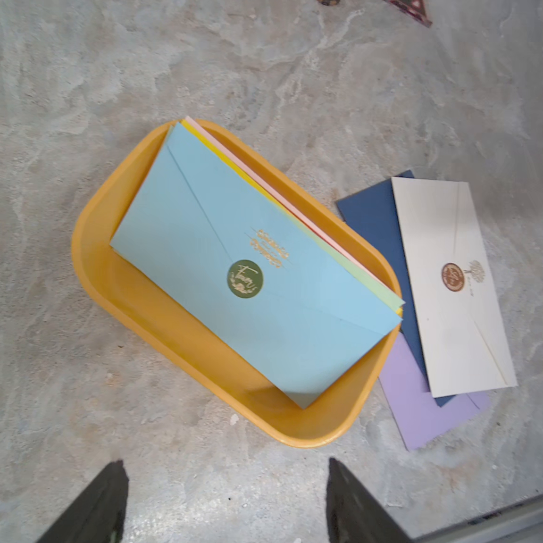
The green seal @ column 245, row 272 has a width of 2.9 centimeters.
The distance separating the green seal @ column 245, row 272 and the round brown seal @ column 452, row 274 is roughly 24.7 centimeters.
